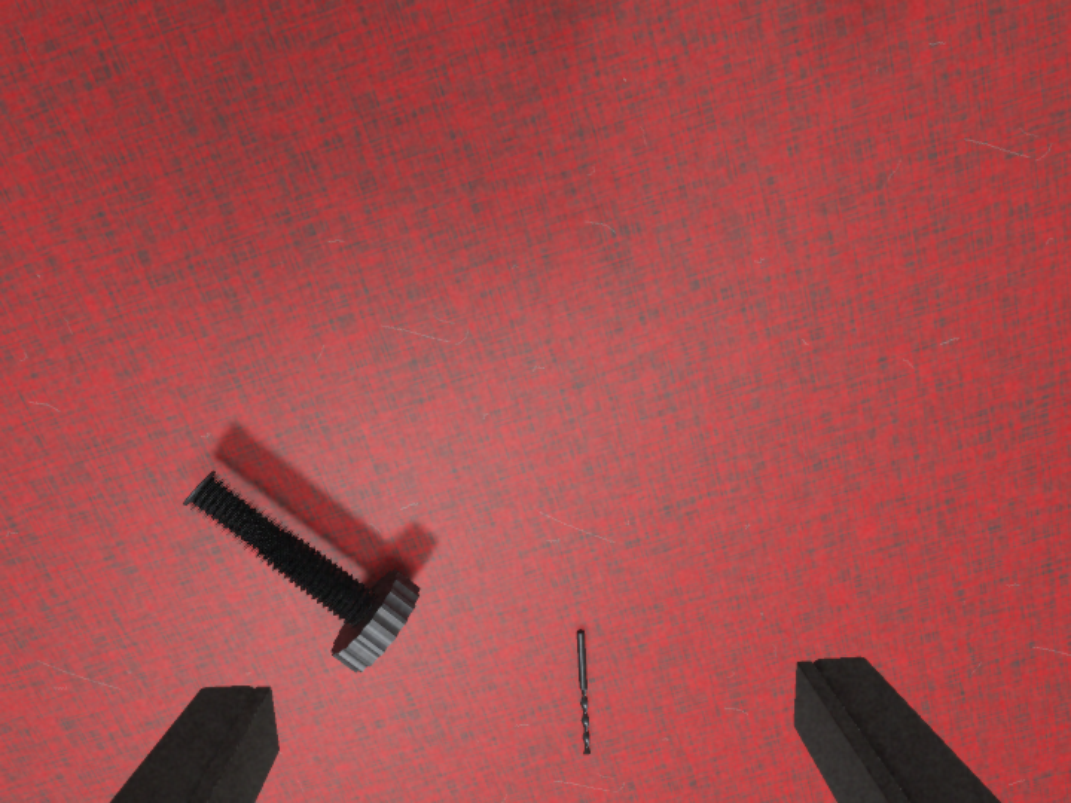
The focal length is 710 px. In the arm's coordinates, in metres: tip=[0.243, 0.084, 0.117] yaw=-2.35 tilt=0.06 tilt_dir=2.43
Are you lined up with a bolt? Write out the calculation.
Bolt: pixel (316, 576)
Spot straight below the gripper: (521, 388)
Offset right in the picture ≈ -0.079 m
Offset up in the picture ≈ -0.062 m
Picture right, in the arm's axes = (cos(yaw), sin(yaw)) = (cos(-2.35), sin(-2.35)) = (-0.703, -0.711)
Picture up, in the arm's axes = (-sin(yaw), cos(yaw)) = (0.711, -0.703)
Move = offset right · picture right + offset up · picture up = -0.079 · (-0.703, -0.711) + (-0.062) · (0.711, -0.703) = (0.011, 0.100) m
Target = tip + move = (0.243, 0.084) + (0.011, 0.100) = (0.254, 0.184) m
Distance to move = √(0.011² + 0.100²) = 0.101 m
Lined up (within 0.02 m)? 0.101 ≥ 0.02, so no
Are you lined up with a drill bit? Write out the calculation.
Drill bit: pixel (583, 687)
Spot straight below the gripper: (521, 388)
Offset right in the picture ≈ 0.020 m
Offset up in the picture ≈ -0.132 m
Picture right, in the arm's axes = (cos(yaw), sin(yaw)) = (cos(-2.35), sin(-2.35)) = (-0.703, -0.711)
Picture up, in the arm's axes = (-sin(yaw), cos(yaw)) = (0.711, -0.703)
Move = offset right · picture right + offset up · picture up = 0.020 · (-0.703, -0.711) + (-0.132) · (0.711, -0.703) = (-0.108, 0.079) m
Target = tip + move = (0.243, 0.084) + (-0.108, 0.079) = (0.135, 0.163) m
Distance to move = √((-0.108)² + 0.079²) = 0.134 m
Lined up (within 0.02 m)? 0.134 ≥ 0.02, so no
